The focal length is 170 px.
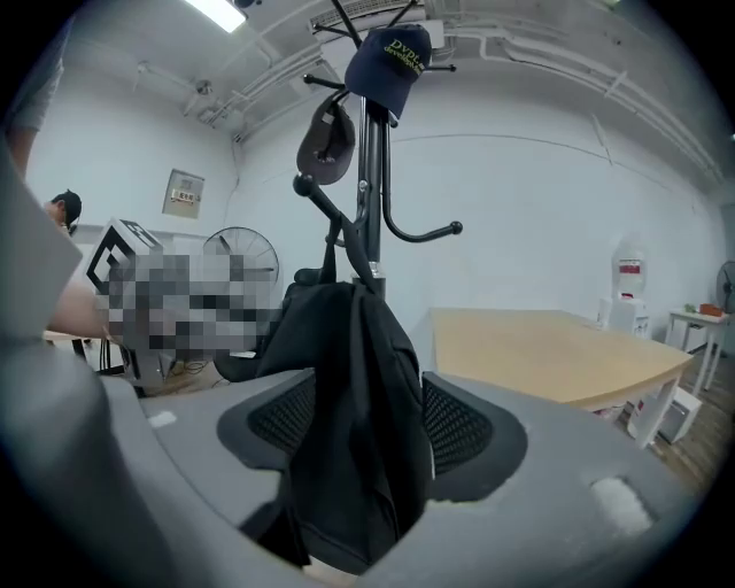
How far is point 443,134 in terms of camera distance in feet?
3.403

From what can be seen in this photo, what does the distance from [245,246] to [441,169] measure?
5.774ft

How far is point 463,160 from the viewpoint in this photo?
101.8 cm

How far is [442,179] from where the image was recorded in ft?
3.561

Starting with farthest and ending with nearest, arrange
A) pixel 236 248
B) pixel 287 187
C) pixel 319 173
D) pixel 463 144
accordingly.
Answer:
pixel 287 187
pixel 236 248
pixel 463 144
pixel 319 173

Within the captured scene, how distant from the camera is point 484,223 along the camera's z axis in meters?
1.019

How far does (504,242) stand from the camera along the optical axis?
980 mm

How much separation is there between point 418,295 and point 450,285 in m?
0.235

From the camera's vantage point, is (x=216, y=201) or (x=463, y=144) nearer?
(x=463, y=144)

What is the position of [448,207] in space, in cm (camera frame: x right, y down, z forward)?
(57.0, -56.9, 109.2)

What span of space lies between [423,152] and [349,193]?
0.672 m

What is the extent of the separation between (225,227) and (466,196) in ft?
8.812

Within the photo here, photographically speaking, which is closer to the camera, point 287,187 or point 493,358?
point 493,358

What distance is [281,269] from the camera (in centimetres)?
156.8

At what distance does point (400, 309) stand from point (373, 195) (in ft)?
3.580

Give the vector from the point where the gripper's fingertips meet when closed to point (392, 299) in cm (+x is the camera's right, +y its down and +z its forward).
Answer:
(18.9, 2.9, 115.9)

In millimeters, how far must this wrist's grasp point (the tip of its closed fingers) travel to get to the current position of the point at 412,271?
1158

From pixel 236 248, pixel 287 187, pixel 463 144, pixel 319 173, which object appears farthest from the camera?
pixel 287 187

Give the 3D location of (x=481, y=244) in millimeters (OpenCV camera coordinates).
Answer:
(776, -299, 1035)

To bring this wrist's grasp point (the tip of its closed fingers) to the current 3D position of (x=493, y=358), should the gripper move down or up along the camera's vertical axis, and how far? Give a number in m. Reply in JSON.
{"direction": "down", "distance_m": 0.144}

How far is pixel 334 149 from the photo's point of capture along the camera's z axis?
40.0 centimetres

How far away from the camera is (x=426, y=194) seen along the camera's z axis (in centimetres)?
113.4

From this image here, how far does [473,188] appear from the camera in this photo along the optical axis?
1.019 meters

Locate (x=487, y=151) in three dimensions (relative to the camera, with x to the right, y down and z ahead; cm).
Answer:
(90.6, -103.6, 94.5)

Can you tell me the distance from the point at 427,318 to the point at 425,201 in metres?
0.844

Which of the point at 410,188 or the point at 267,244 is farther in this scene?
the point at 267,244

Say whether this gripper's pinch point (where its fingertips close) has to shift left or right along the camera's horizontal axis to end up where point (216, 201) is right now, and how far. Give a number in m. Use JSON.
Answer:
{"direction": "left", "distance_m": 1.914}
